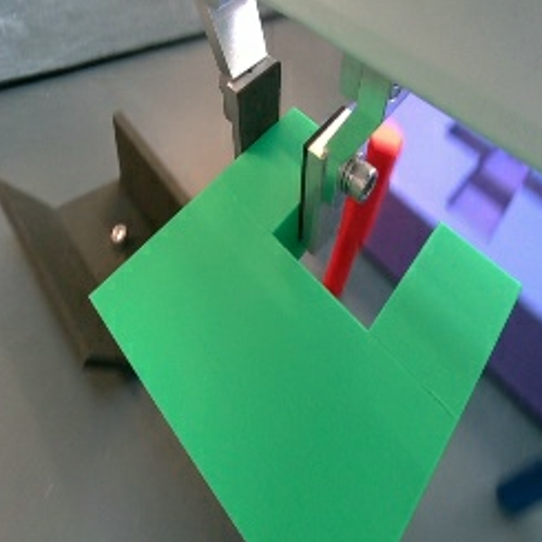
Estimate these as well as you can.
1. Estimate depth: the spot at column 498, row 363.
about 23.3 cm
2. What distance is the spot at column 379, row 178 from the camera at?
about 19.2 cm
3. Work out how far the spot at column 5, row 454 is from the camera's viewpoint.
about 16.9 cm
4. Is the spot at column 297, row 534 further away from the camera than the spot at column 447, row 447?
no
